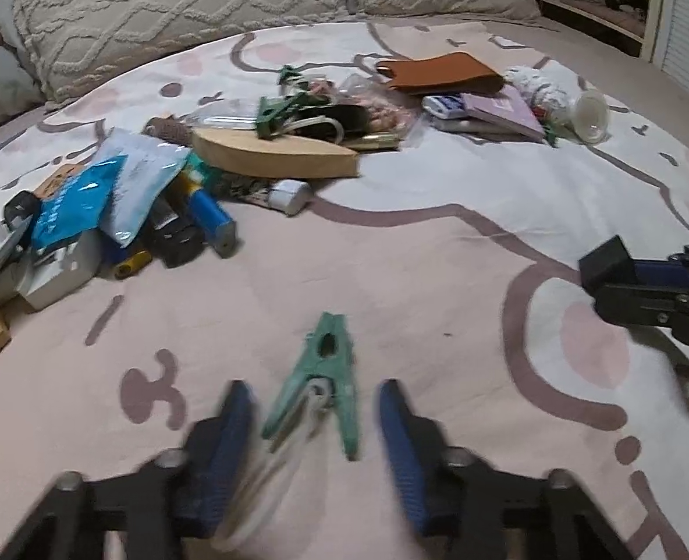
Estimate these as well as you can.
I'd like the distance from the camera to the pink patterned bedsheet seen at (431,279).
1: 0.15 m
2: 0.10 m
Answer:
1
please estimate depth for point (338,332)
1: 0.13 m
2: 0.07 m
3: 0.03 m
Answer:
1
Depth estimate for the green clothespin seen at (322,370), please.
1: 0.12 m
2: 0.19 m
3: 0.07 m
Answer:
1
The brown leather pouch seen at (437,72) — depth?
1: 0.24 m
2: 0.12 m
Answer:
1
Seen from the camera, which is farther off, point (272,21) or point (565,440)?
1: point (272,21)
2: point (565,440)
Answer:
1
